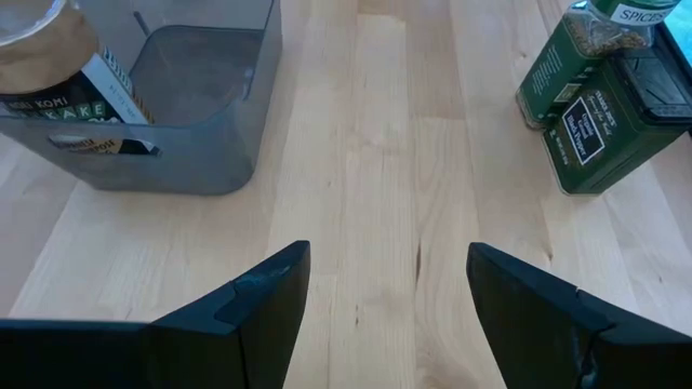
Moving forward 4 centimeters along where it's aimed, does the hand stay short of the tan-lidded jar @ (x=49, y=54)?
yes
How much do I need to move up or down, in my own frame, to center the gripper on the tan-lidded jar @ (x=49, y=54)? Answer in centimetres. Digits only. Count down as positive.
-6.3
Which direction, left or right, aligns the end effector with the tan-lidded jar @ (x=49, y=54)?
left
